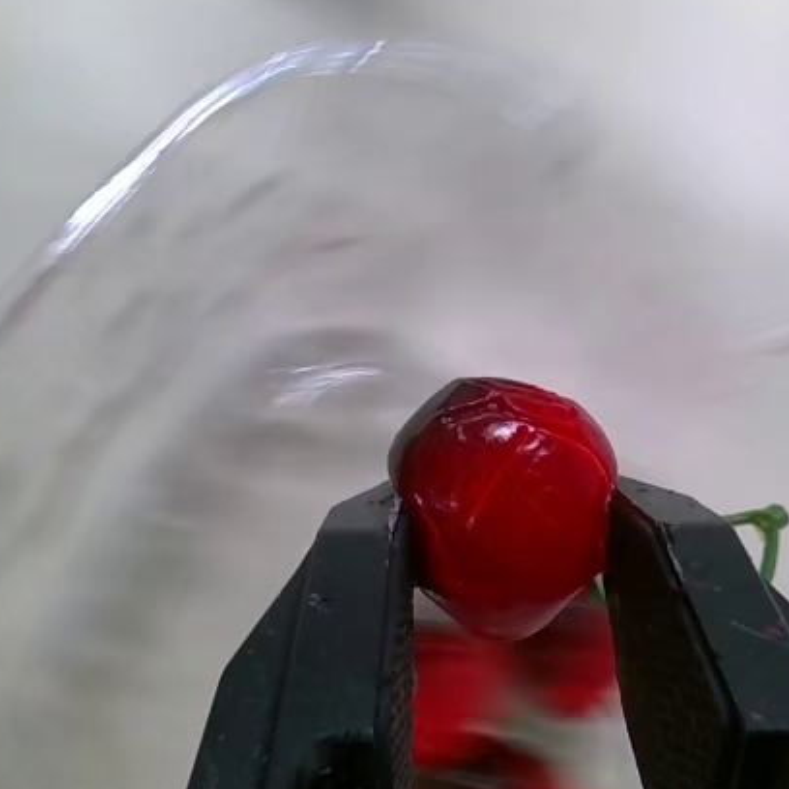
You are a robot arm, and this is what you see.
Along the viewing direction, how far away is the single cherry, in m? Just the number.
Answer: 0.082
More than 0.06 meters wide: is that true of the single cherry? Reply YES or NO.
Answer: NO.
